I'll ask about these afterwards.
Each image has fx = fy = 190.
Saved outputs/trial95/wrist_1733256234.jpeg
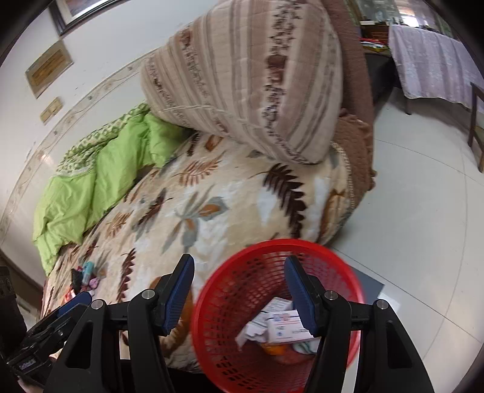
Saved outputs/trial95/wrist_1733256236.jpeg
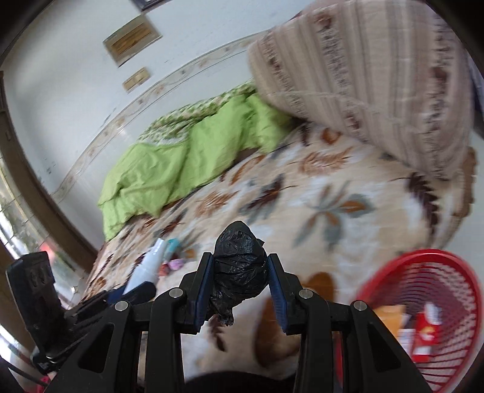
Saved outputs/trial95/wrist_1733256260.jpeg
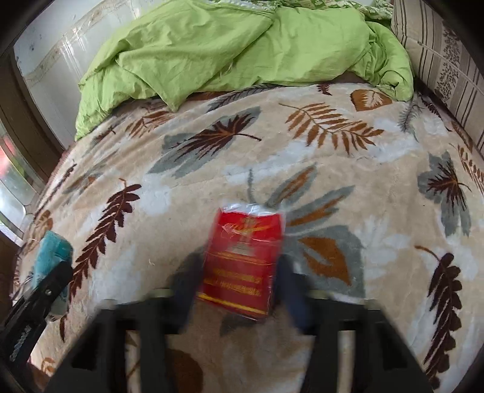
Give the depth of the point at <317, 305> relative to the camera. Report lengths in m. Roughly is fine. roughly 0.07 meters
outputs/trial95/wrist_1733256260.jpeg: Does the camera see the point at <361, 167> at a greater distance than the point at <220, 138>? no
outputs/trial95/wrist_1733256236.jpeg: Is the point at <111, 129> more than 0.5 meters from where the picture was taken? yes
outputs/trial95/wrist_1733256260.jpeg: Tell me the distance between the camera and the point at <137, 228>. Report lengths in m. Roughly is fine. roughly 0.18 meters
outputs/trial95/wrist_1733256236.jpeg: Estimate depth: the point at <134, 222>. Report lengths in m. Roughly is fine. roughly 0.83 meters
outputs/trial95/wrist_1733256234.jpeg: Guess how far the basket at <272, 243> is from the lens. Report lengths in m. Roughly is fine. roughly 0.24 meters
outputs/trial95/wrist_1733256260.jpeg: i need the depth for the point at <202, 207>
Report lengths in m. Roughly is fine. roughly 0.18 meters
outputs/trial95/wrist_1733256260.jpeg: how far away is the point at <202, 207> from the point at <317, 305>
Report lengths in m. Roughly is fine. roughly 0.14 meters
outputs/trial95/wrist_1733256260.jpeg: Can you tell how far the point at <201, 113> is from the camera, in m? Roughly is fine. roughly 0.30 meters
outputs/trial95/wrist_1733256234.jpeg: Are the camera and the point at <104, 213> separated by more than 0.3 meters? yes
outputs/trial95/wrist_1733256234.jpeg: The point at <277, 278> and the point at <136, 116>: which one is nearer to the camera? the point at <277, 278>
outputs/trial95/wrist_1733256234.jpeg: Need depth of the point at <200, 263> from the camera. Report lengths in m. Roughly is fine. roughly 0.29 meters
